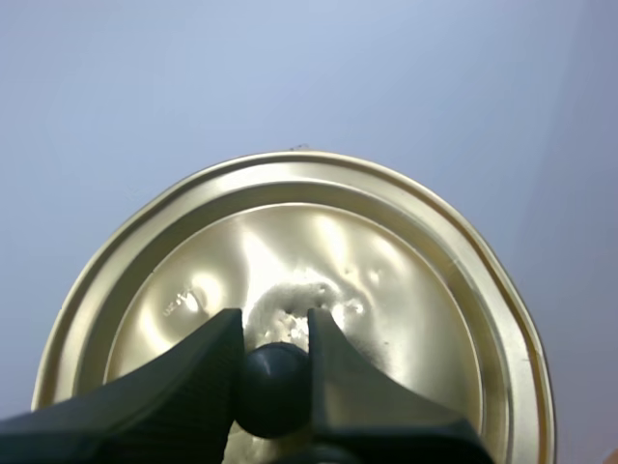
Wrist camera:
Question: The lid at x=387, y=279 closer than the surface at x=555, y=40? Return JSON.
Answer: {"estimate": true}

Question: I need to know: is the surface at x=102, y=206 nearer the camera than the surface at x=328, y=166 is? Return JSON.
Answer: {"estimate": false}

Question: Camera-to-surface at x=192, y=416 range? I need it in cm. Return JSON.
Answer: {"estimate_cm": 8.2}

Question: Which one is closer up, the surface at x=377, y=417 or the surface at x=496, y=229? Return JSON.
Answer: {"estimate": "surface at x=377, y=417"}

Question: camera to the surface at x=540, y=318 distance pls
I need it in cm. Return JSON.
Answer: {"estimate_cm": 45.0}

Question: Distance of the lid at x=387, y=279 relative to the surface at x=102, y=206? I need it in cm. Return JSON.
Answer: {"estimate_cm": 34.3}

